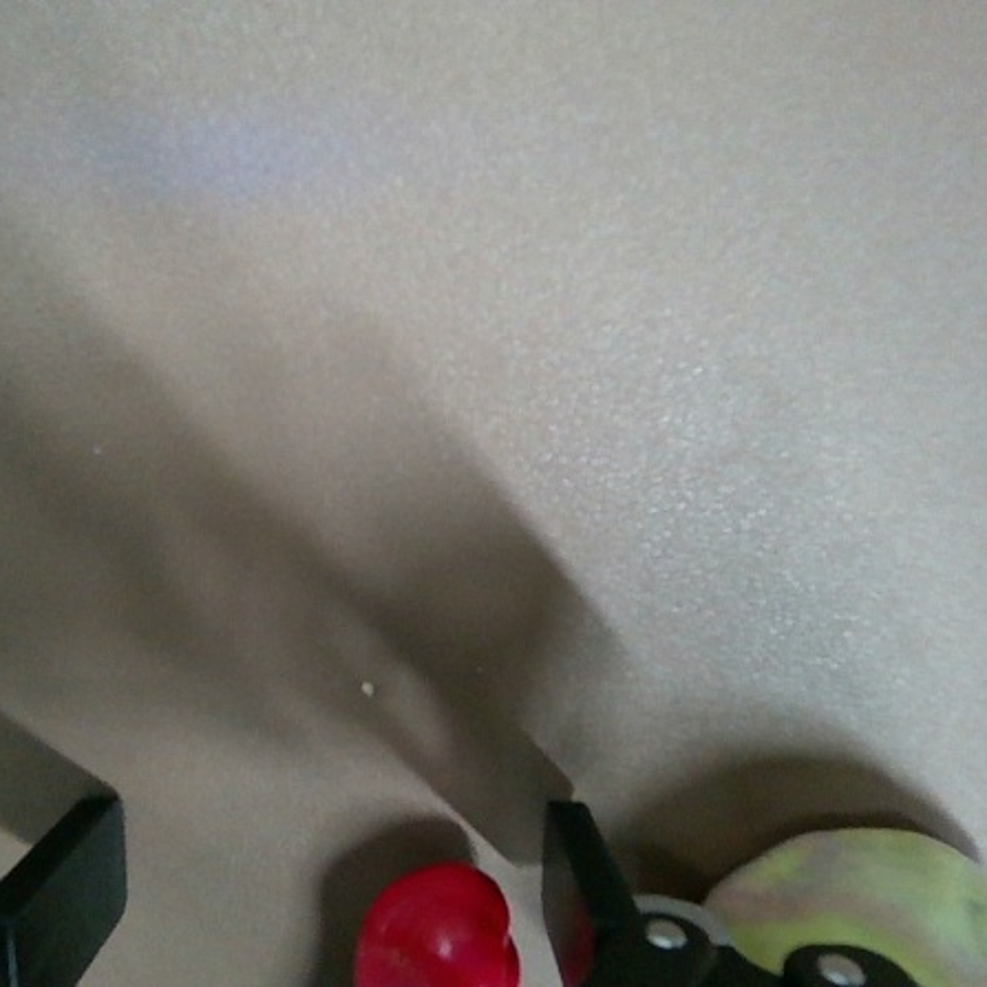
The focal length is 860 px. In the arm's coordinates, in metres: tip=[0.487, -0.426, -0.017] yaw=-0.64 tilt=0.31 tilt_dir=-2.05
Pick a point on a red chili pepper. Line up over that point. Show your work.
Red chili pepper: at (440, 972)
Where the gripper would land: (335, 862)
Gap right in the image ≈ 0.016 m
Gap up in the image ≈ 0.005 m, ignoring height (the point only appears below the landing spot because of the viewpoint)
Image right, in the arm's axes = (cos(yaw), sin(yaw)) = (cos(-0.64), sin(-0.64)) = (0.802, -0.597)
Image up, in the arm's axes = (-sin(yaw), cos(yaw)) = (0.597, 0.802)
Move = gap right · image right + gap up · image up = 0.016 · (0.802, -0.597) + 0.005 · (0.597, 0.802) = (0.016, -0.006) m
Target = tip + move = (0.487, -0.426) + (0.016, -0.006) = (0.503, -0.432) m
Distance to move = √(0.016² + (-0.006)²) = 0.017 m
Lined up to begin with (within 0.02 m)? 0.017 < 0.02, so yes
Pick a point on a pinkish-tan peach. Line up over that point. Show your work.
Pinkish-tan peach: at (913, 939)
Where the gripper would land: (335, 862)
Gap right in the image ≈ 0.084 m
Gap up in the image ≈ 0.018 m, ignoring height (the point only appears below the landing spot because of the viewpoint)
Image right, in the arm's axes = (cos(yaw), sin(yaw)) = (cos(-0.64), sin(-0.64)) = (0.802, -0.597)
Image up, in the arm's axes = (-sin(yaw), cos(yaw)) = (0.597, 0.802)
Move = gap right · image right + gap up · image up = 0.084 · (0.802, -0.597) + 0.018 · (0.597, 0.802) = (0.078, -0.036) m
Target = tip + move = (0.487, -0.426) + (0.078, -0.036) = (0.565, -0.462) m
Distance to move = √(0.078² + (-0.036)²) = 0.086 m
Lined up to begin with (within 0.02 m)? 0.086 ≥ 0.02, so no
